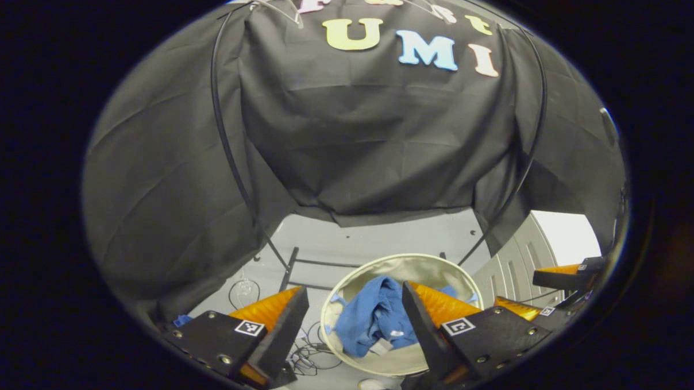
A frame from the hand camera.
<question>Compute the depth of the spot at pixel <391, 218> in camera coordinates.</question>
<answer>Looks like 114.6 cm.</answer>
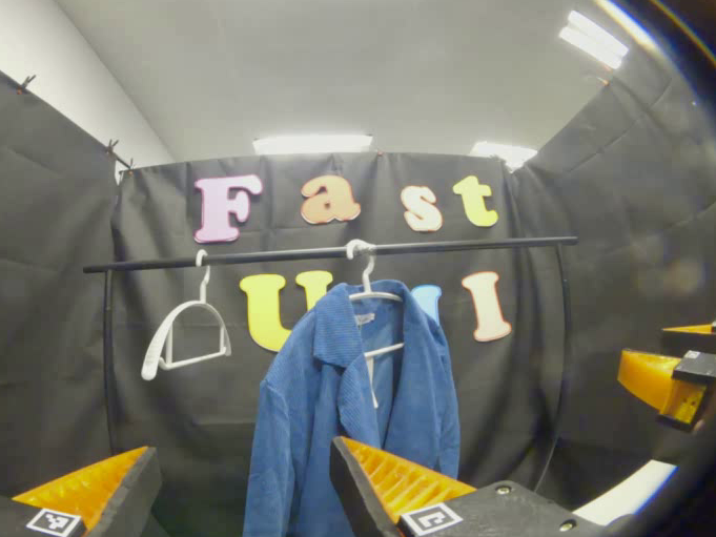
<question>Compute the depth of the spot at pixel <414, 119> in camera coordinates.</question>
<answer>Looks like 255.0 cm.</answer>
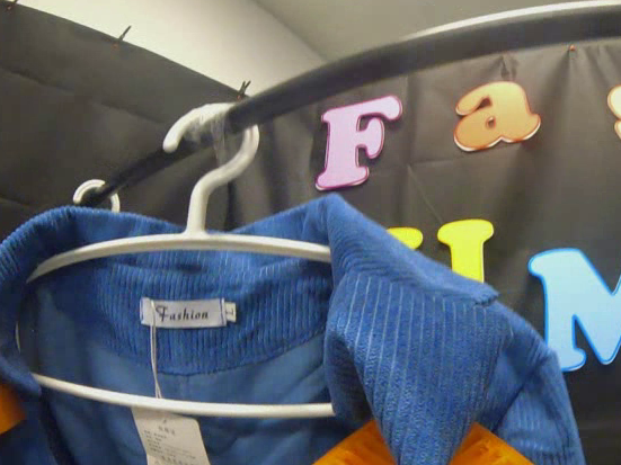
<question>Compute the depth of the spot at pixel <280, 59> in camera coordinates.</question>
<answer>Looks like 196.6 cm.</answer>
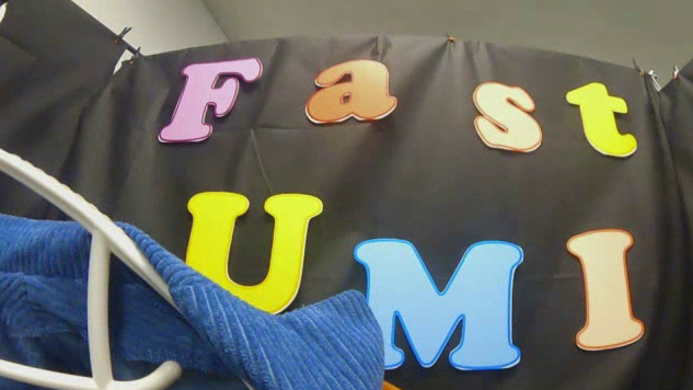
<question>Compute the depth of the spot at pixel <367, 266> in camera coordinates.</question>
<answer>Looks like 65.5 cm.</answer>
